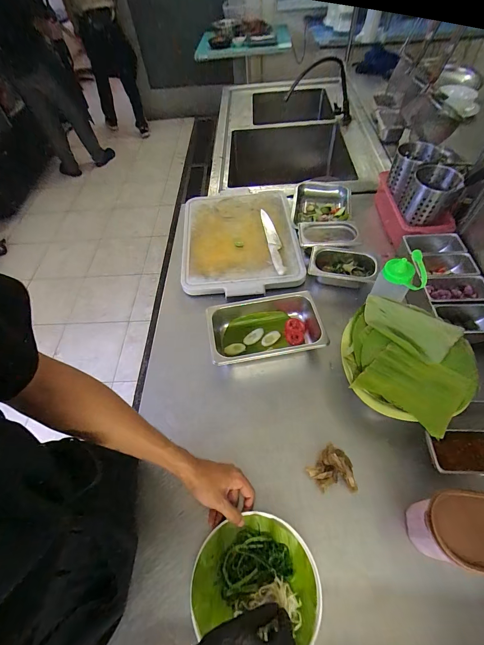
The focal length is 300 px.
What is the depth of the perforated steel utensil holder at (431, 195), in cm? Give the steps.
Edges: (405, 193), (462, 193)
Actual size ≈ 15.2 cm
Apparent size = 462 - 405 = 57 px
Depth = focal length * actual size / apparent size = 300 * 15.2 / 57 = 80.0 cm
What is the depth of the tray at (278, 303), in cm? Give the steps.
Edges: (209, 338), (320, 318)
Actual size ≈ 27.5 cm
Apparent size = sqrt((320 - 209)^2 + (338 - 318)^2) = 113 px
Depth = focal length * actual size / apparent size = 300 * 27.5 / 113 = 73.0 cm
